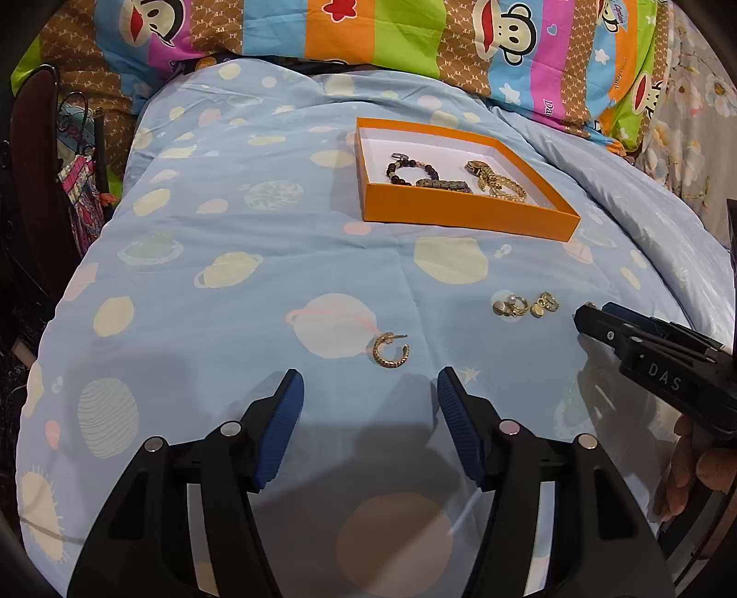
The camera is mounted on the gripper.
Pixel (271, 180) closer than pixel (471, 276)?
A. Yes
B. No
B

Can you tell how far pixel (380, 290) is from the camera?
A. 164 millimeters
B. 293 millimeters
A

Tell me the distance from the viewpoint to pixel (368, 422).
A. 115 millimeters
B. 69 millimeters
A

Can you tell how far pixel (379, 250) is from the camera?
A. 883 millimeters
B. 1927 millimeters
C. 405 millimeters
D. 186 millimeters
D

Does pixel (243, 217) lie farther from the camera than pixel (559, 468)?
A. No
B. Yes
B

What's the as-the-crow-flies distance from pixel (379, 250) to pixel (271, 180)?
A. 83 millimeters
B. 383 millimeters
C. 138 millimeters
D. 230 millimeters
C

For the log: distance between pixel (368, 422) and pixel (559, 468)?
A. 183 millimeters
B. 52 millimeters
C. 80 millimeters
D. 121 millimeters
C

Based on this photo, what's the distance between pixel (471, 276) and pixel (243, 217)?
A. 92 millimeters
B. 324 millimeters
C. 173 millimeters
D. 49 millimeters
C

